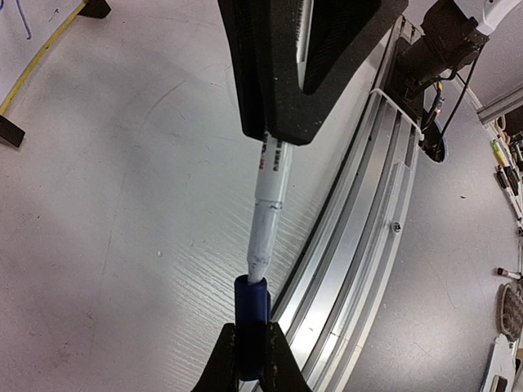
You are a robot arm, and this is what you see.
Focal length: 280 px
Operator: If you measured the white marker near (276,151) with a tape, what would you get along its longest side? (Unit: cm)
Robot: Roughly 4.6 cm at its longest.
Operator: The yellow strip or the whiteboard: which one is nearer the camera?
Robot: That would be the whiteboard.
Operator: Find the depth of the white marker near (276,151). (Unit: cm)
Robot: 8.4 cm from the camera.
Operator: How distant is the yellow strip near (73,15) from the white marker near (276,151)? (Unit: cm)
Robot: ~25.5 cm
